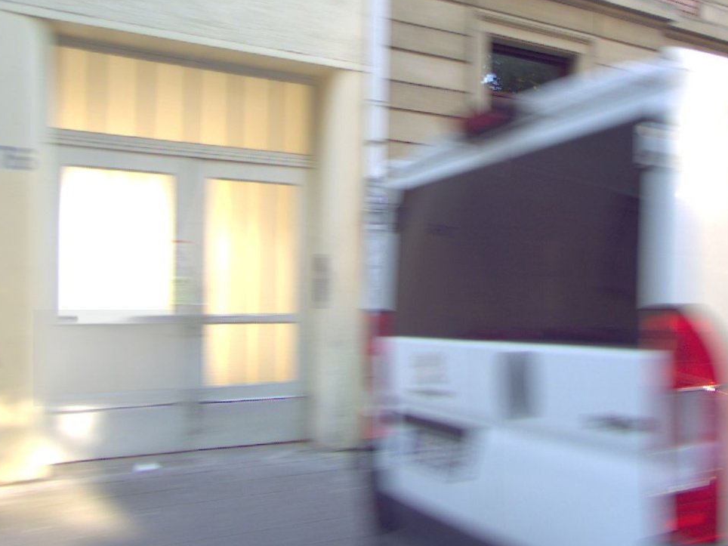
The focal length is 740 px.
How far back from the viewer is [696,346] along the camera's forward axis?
1.90 meters

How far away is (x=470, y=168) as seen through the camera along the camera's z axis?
2903mm

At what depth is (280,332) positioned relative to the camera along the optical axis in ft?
24.2

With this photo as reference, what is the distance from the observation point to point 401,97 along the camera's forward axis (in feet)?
21.0

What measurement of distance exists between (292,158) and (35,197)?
2.08 m

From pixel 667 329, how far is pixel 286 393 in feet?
15.7

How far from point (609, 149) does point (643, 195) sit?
25 centimetres

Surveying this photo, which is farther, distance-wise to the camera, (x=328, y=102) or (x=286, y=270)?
(x=286, y=270)

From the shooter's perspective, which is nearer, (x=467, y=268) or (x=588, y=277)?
(x=588, y=277)

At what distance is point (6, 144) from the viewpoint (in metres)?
5.12

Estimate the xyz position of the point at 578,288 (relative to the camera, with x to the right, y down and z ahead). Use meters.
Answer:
(0.65, 0.04, 2.23)

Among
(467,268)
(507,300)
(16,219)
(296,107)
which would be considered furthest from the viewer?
(296,107)

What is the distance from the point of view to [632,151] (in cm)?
200

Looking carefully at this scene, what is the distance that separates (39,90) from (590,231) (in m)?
4.62

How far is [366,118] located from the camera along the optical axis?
244 inches

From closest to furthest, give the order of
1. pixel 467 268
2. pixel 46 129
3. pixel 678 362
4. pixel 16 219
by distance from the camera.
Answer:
pixel 678 362 → pixel 467 268 → pixel 16 219 → pixel 46 129

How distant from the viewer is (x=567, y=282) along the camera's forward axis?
2327mm

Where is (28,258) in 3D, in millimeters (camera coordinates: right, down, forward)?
(-2267, -90, 5190)

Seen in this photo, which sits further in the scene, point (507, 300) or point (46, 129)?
point (46, 129)

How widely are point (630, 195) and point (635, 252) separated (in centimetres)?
15

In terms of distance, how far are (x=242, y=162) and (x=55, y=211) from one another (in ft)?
4.85

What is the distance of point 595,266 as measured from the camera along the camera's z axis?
84.3 inches

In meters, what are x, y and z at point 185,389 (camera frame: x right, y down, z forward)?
(-1.43, 0.90, 6.06)
